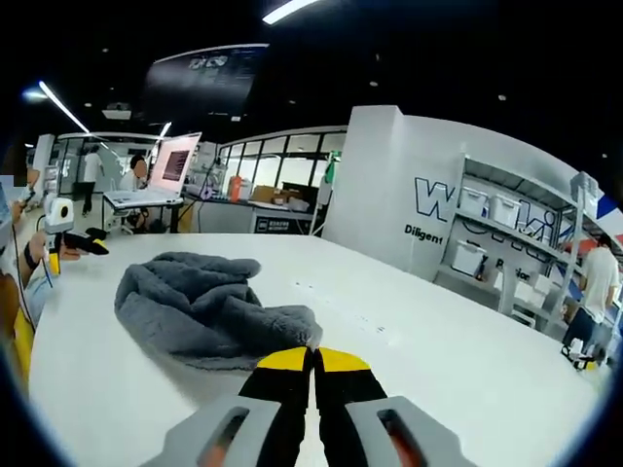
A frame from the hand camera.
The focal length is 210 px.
**Question:** Could you check if the surface at (371,325) is closer to the camera than 80 cm?
**Answer:** Yes

**Question:** Could you check if the surface at (188,141) is closer to the camera than 100 cm?
**Answer:** Yes

**Question:** Could you check if the surface at (303,214) is closer to the camera than 400 cm?
**Answer:** Yes

**Question:** Could you check if the surface at (292,176) is closer to the camera than 630 cm?
**Answer:** Yes

**Question:** Could you check if the surface at (230,146) is closer to the camera than 1400 cm?
**Answer:** Yes

**Question:** Could you check if the surface at (341,396) is closer to the camera than 11 cm?
**Answer:** Yes

**Question:** Can you tell how far the surface at (236,356) is from the camera in cm? A rough figure will do. Number only.
**Answer:** 21

